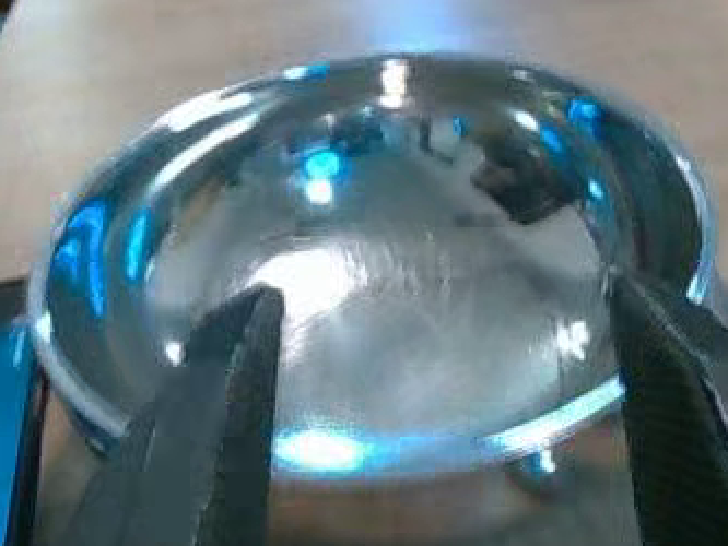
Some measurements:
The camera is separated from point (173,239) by 29 cm.
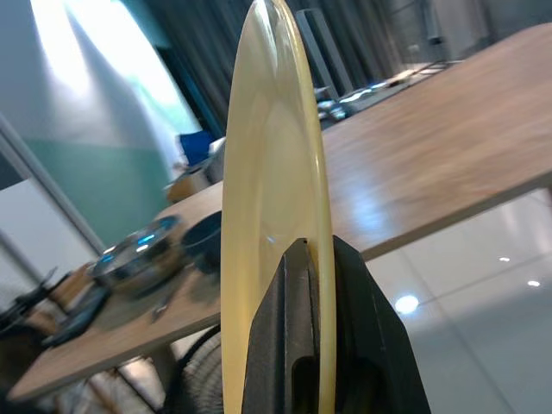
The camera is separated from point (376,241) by 35 cm.
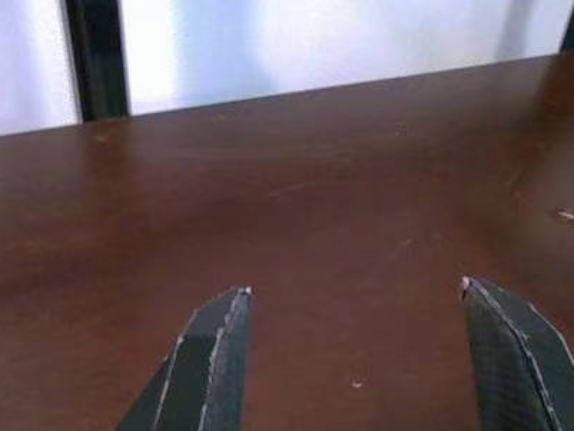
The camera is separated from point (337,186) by 42 cm.
